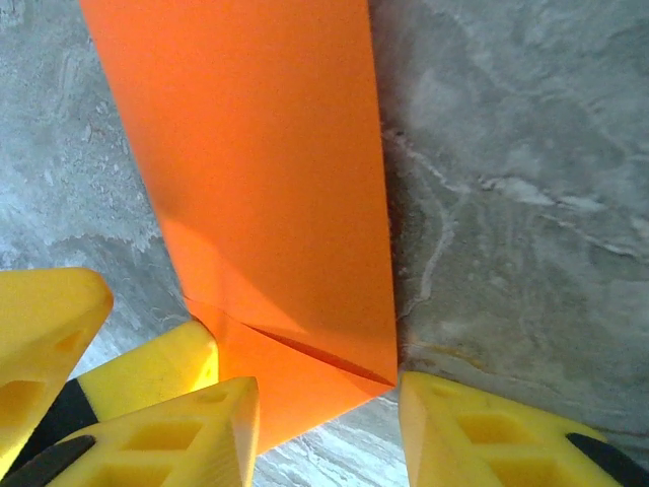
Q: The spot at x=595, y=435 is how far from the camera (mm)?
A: Estimated at 65 mm.
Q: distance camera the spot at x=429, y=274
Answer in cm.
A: The depth is 8.0 cm.
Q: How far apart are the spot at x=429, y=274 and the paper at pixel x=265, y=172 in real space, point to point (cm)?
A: They're about 4.4 cm apart.
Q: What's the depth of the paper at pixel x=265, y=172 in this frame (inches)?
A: It's roughly 3.7 in from the lens.
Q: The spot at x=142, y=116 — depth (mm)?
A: 120 mm or so.
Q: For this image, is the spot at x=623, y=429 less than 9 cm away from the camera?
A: Yep.
